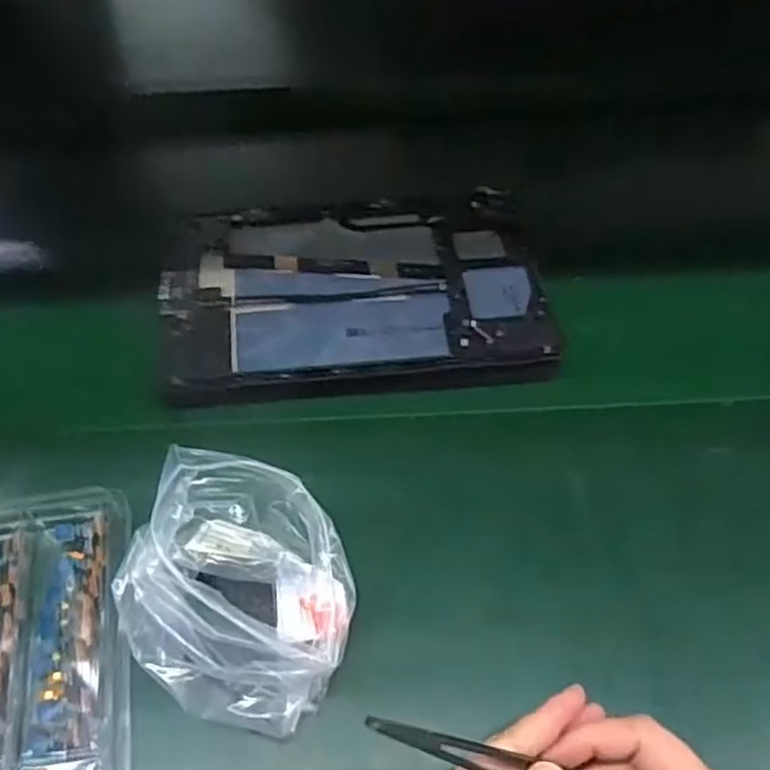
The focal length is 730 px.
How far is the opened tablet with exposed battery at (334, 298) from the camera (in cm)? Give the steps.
Edge pixels: (159, 319), (542, 285)
Physical size ≈ 24.4 cm
Apparent size = √((542 − 159)² + (319 − 285)²) = 385 px
Distance from the camera = focal length × physical size / apparent size = 730 × 24.4 / 385 = 46.3 cm
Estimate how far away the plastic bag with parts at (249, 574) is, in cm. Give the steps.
Edge pixels: (292, 473), (188, 714)
Physical size ≈ 12.4 cm
Apparent size = √((292 − 188)² + (714 − 473)²) = 262 px
Distance from the camera = focal length × physical size / apparent size = 730 × 12.4 / 262 = 34.5 cm
